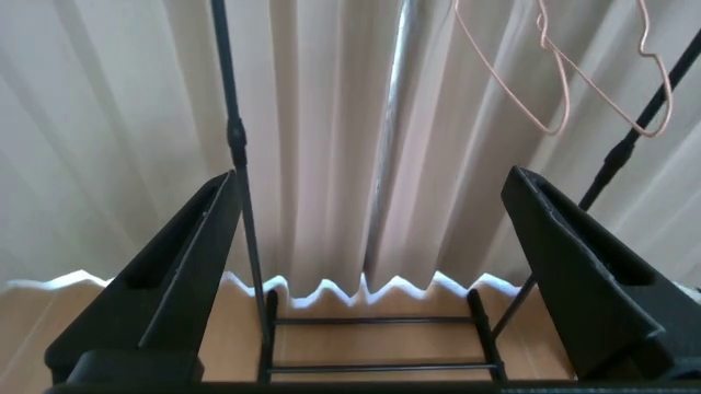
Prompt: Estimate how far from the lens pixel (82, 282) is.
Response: 1.35 m

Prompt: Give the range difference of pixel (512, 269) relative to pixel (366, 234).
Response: 0.26 m

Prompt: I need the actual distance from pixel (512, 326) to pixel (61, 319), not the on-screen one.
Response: 1.62 m

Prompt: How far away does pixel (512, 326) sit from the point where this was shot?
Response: 1.33 m

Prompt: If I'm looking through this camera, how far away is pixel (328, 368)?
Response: 1.17 m

